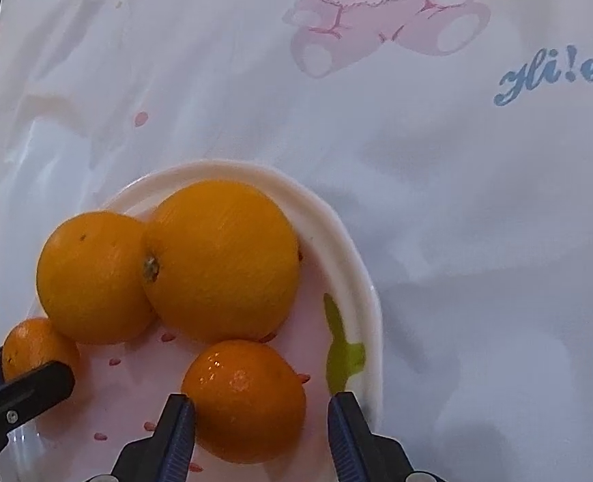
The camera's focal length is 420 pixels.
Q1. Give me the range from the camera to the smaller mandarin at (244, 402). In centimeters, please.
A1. 11.9 cm

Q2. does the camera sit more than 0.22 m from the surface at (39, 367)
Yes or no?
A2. No

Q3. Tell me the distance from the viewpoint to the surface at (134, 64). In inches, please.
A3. 10.6 in

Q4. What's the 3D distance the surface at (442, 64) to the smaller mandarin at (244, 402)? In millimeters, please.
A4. 157 mm

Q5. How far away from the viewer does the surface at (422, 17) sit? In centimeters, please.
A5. 18.1 cm

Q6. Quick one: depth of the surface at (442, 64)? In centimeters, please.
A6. 16.6 cm

